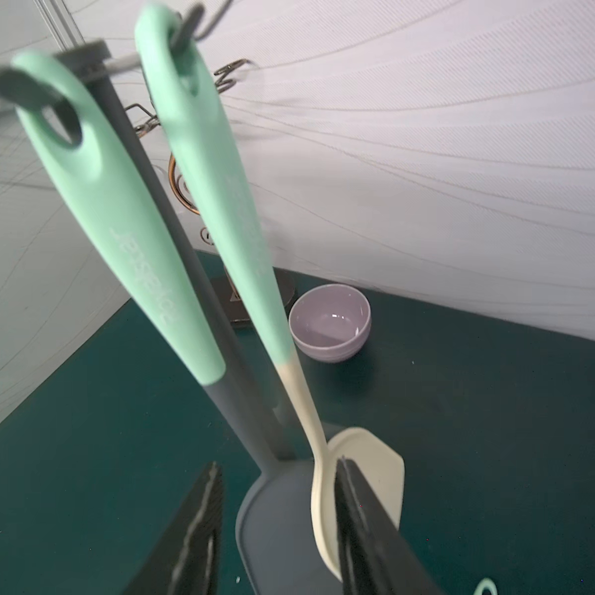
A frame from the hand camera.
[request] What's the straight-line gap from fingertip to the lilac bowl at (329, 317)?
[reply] 435 mm
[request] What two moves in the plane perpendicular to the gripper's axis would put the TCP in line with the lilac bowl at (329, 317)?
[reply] 87 mm right, 179 mm down
